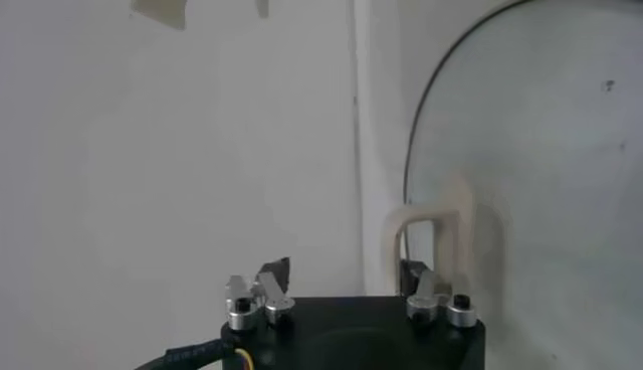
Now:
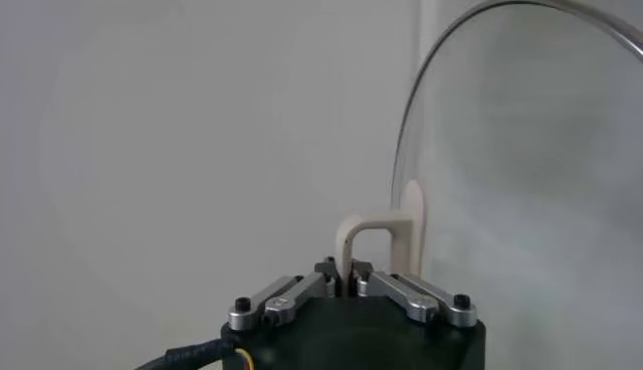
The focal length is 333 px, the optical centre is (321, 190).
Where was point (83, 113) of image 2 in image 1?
[8, 149]
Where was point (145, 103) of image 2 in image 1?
[77, 135]
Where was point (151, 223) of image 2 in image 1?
[94, 261]
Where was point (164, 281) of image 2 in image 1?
[113, 320]
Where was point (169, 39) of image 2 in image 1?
[98, 68]
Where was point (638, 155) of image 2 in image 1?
[534, 201]
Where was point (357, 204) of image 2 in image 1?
[312, 227]
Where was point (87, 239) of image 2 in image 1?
[23, 283]
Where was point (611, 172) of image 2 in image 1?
[514, 216]
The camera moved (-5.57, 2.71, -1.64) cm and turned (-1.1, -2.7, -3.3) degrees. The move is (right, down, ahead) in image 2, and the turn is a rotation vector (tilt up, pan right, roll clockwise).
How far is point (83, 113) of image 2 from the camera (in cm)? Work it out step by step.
Same point in image 1: (8, 149)
Lens distortion: small
With the camera's turn undone = (8, 149) rotated by (1.1, 2.7, 3.3) degrees = (38, 127)
Shift in x = 38 - 83 = -45 px
Pixels from centre = 38 - 321 = -283 px
Depth = (focal length * move right - pixels from centre * move ahead) / shift = (333 * (-5.57) - (-283) * (-1.64)) / (-45) = (-1854.81 - 464.12) / (-45) = -2318.93 / (-45) = 51.5 cm
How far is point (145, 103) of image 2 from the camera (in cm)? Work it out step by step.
Same point in image 1: (77, 135)
Lens distortion: small
With the camera's turn undone = (77, 135) rotated by (1.1, 2.7, 3.3) degrees = (103, 117)
Shift in x = 103 - 145 = -42 px
Pixels from centre = 103 - 321 = -218 px
Depth = (focal length * move right - pixels from centre * move ahead) / shift = (333 * (-5.57) - (-218) * (-1.64)) / (-42) = (-1854.81 - 357.52) / (-42) = -2212.33 / (-42) = 52.7 cm
